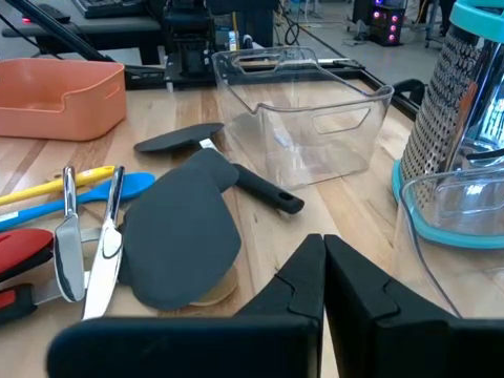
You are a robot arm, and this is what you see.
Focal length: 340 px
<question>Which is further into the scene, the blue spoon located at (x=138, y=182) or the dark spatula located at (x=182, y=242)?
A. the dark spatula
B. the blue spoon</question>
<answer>B. the blue spoon</answer>
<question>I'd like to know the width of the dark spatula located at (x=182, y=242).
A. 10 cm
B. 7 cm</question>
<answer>A. 10 cm</answer>
